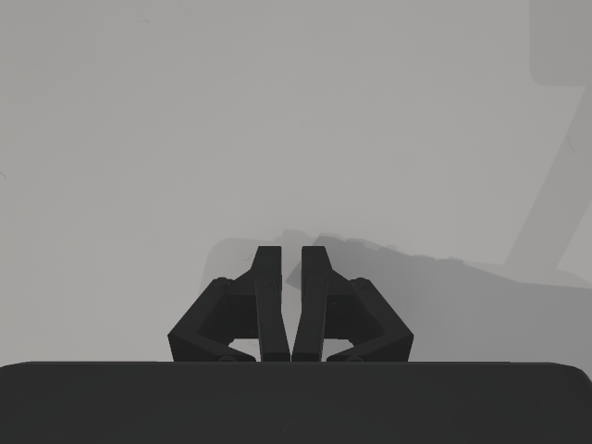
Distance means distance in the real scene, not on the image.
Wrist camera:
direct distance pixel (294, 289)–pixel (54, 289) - 12.7 cm
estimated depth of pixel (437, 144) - 16.5 cm
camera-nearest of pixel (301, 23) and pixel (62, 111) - pixel (301, 23)
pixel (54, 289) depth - 20.6 cm
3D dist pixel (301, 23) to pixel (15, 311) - 20.5 cm
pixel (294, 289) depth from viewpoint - 17.8 cm
